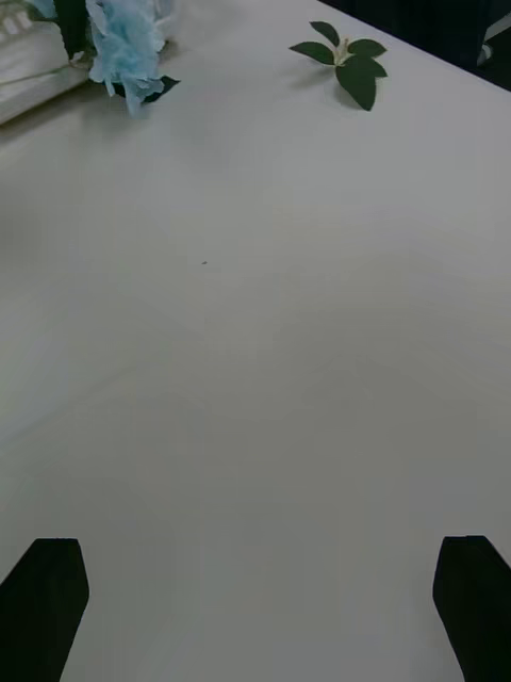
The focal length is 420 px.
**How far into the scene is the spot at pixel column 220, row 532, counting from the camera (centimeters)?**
I'd say 27.0 centimeters.

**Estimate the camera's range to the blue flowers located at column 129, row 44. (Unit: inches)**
About 19.7 inches.

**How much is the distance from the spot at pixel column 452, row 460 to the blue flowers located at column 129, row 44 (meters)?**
Somewhere around 0.568 meters.

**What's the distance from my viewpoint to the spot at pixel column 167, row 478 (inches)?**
About 11.6 inches.

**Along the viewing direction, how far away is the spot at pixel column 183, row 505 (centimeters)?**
Depth: 28.3 centimeters.

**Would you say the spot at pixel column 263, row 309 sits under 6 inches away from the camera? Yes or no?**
No

